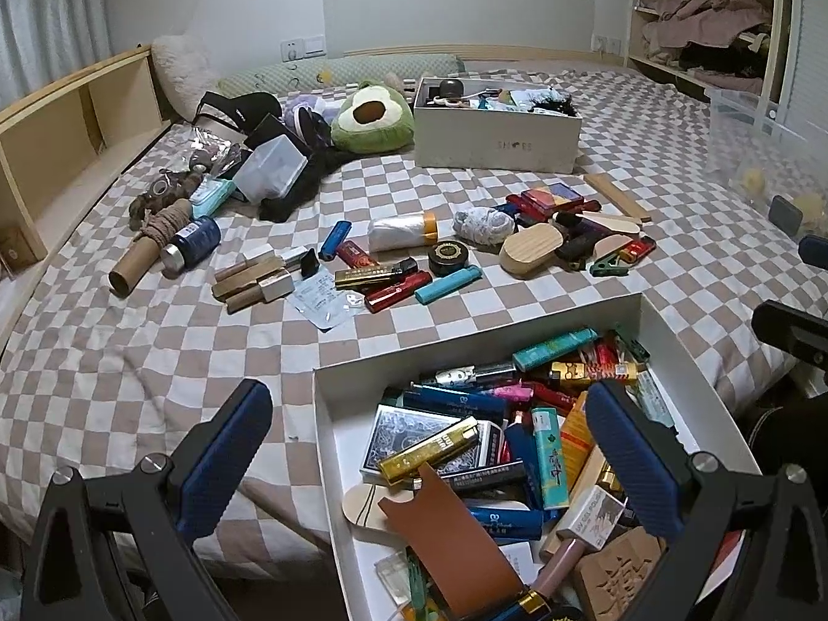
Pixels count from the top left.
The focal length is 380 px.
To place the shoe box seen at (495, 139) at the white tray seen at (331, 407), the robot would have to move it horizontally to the left in the image.
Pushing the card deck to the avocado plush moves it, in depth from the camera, farther
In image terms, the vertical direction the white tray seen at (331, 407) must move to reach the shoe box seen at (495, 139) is up.
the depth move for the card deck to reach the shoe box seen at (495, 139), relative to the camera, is farther
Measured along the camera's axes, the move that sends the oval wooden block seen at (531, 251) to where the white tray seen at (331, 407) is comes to 21 centimeters left, 14 centimeters down and 14 centimeters back.
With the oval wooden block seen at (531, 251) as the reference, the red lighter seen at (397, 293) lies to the left in the picture.
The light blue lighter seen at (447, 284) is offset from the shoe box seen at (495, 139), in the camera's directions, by 10 centimeters left, 25 centimeters down and 22 centimeters back.
